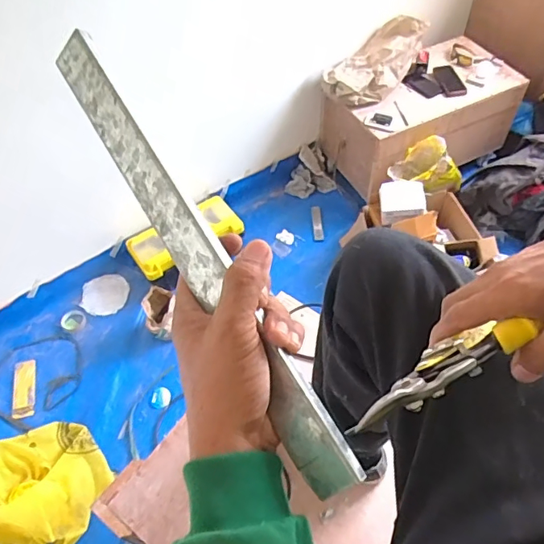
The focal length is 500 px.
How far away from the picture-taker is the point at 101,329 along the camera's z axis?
1750mm

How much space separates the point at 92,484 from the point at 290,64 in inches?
66.74

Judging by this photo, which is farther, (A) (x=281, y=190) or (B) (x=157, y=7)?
(A) (x=281, y=190)

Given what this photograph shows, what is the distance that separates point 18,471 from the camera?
4.701ft

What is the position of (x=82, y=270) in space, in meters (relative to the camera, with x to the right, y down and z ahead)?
(-0.674, -0.004, 1.768)

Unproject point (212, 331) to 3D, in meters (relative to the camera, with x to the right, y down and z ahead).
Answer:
(-0.039, 0.038, 0.320)

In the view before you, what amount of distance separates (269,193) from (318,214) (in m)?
0.224

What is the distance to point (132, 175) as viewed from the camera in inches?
14.86

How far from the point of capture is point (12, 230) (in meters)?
1.633

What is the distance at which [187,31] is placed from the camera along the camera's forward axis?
1832 mm

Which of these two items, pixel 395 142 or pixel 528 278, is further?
pixel 395 142

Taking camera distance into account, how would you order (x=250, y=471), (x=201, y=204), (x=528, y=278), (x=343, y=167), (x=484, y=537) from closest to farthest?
(x=250, y=471) < (x=528, y=278) < (x=484, y=537) < (x=201, y=204) < (x=343, y=167)

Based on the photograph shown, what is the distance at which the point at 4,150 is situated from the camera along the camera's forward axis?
156.2 centimetres

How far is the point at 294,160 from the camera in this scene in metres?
2.095

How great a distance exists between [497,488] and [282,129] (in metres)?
1.758

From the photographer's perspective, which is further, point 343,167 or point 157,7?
point 343,167

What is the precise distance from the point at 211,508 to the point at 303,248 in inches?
66.41

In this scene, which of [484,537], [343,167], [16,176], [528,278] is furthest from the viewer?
[343,167]

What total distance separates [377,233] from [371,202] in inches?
54.12

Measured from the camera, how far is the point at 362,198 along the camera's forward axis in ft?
6.541

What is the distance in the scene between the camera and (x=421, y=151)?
1813 millimetres

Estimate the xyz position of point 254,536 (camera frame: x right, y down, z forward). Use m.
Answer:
(-0.010, 0.147, 0.276)

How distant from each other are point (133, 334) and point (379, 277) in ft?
4.622
